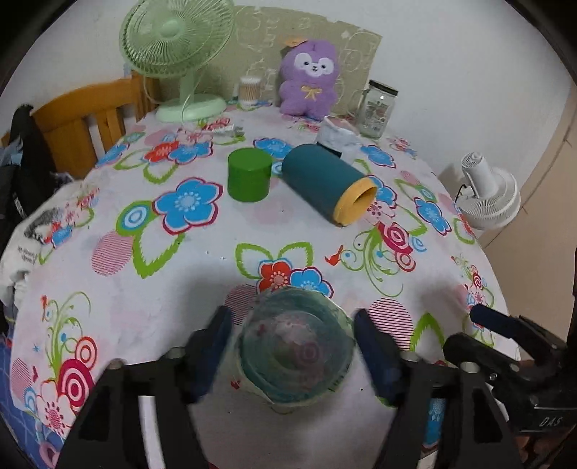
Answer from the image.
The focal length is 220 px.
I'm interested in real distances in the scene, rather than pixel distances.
Euclidean the spot at pixel x=126, y=198–the spot at pixel x=263, y=319 - 0.252 m
range to the spot at pixel x=226, y=105 - 0.438 m
the spot at pixel x=126, y=198 depth value - 0.222 m
